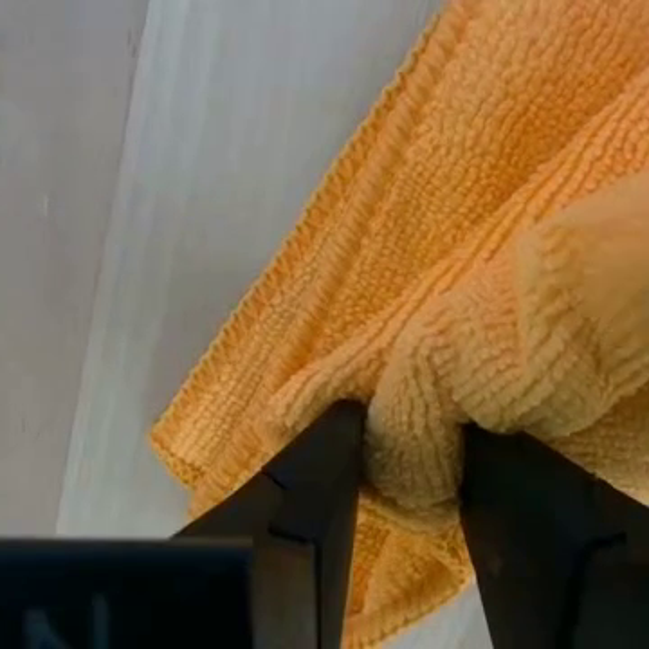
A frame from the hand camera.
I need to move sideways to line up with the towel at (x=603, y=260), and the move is three centimetres right.
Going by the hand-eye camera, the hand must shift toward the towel up.
